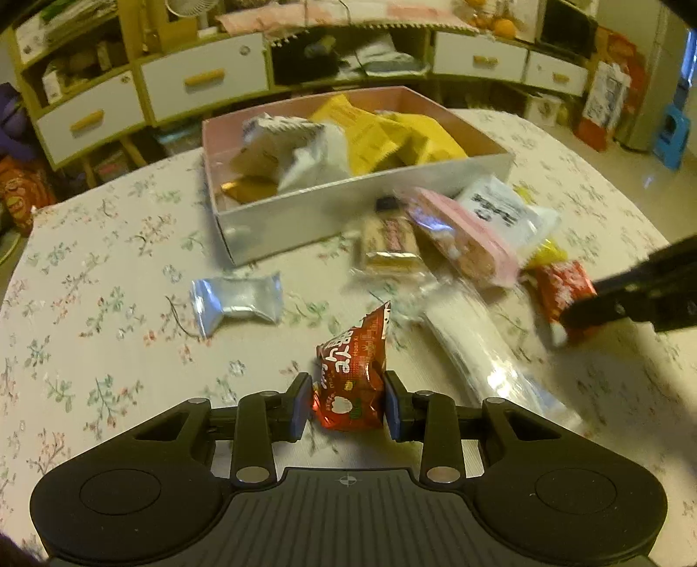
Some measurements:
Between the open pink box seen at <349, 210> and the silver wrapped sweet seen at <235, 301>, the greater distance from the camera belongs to the open pink box.
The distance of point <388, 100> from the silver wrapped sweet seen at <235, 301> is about 12.9 inches.
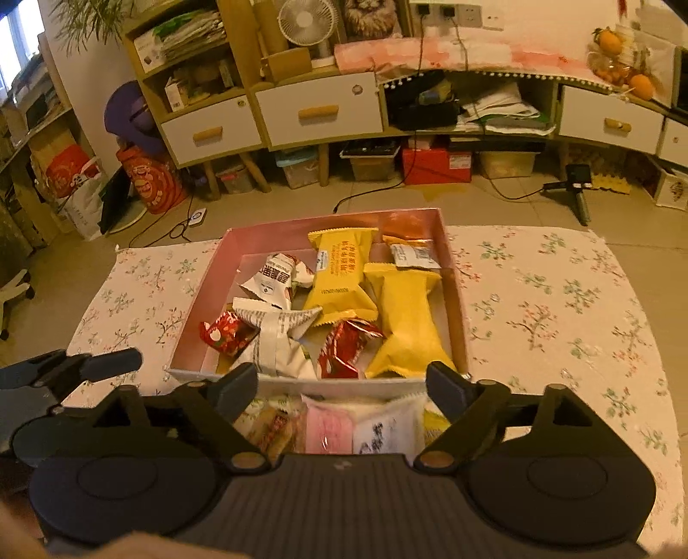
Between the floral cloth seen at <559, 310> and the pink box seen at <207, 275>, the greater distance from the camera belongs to the pink box.
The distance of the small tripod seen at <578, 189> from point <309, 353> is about 37.4 inches.
